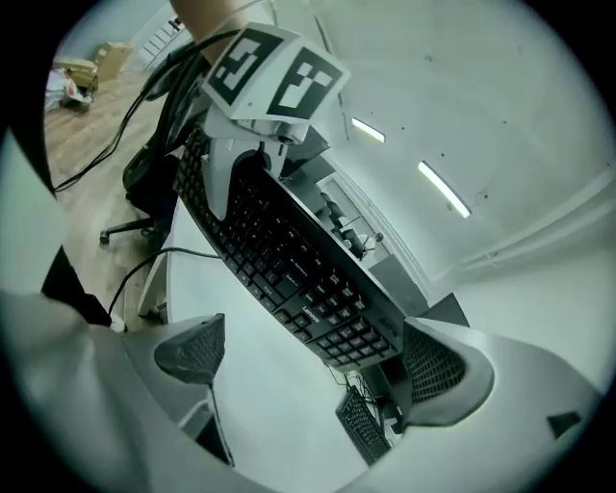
Seen from the camera, the spot at pixel x=428, y=229 lies at a depth of 2.67 m.
Of the spot at pixel x=271, y=323 and the spot at pixel x=385, y=230, the one sitting further away is the spot at pixel x=385, y=230.
For the spot at pixel x=383, y=143 versus the spot at pixel x=255, y=325, closer to the camera is the spot at pixel x=255, y=325.
